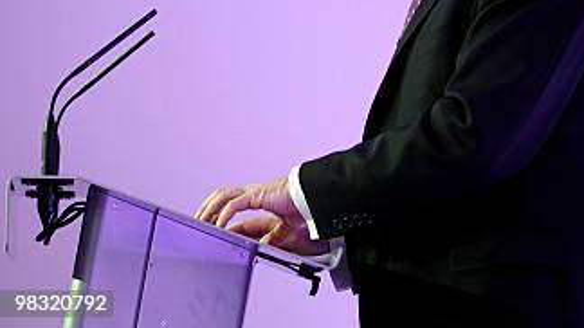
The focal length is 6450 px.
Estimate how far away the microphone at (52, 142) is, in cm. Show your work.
Edge pixels: (139, 17), (47, 244)
True size across the line of sight ≈ 18.6 cm
Size in pixels = √((139 - 47)² + (244 - 17)²) = 245 px
Depth = focal length × true size / size in pixels = 6450 × 18.6 / 245 = 489.7 cm
